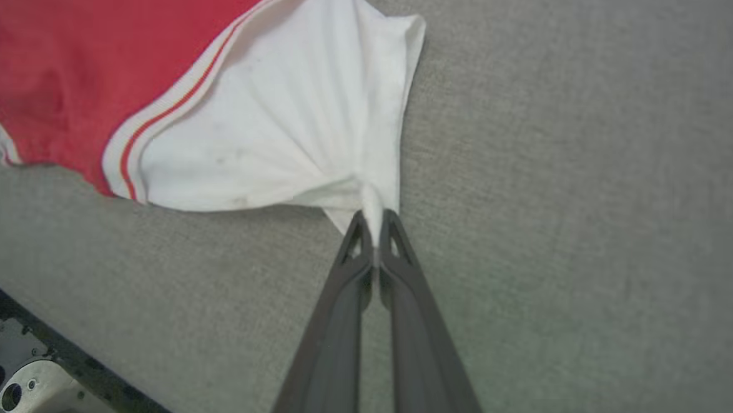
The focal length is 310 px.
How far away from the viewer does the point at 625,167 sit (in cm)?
13.9

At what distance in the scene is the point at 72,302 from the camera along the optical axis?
0.125 m

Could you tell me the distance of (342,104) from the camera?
14.4 cm

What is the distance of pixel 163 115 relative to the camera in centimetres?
14.5

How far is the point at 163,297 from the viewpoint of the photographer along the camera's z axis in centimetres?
12.4

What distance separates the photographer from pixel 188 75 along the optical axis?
15.1 centimetres

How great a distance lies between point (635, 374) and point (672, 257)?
2.16 inches

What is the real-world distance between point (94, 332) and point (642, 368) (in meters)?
0.223

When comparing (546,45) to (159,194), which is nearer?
(159,194)

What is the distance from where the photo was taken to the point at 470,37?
0.513 ft

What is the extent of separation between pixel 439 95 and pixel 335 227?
8.1 centimetres

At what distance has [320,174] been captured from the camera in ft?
0.447

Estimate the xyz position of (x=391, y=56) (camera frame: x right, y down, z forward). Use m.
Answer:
(0.012, -0.073, 0.145)

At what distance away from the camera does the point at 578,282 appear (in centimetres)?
12.5

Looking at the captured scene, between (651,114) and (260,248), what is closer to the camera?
(260,248)

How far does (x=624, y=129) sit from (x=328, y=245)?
157 millimetres

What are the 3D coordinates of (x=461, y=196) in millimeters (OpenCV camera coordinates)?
(42, -4, 133)

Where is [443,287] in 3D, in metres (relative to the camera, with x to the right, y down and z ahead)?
(0.031, 0.033, 0.124)

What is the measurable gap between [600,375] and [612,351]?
0.035 feet

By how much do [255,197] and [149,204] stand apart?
4.8cm
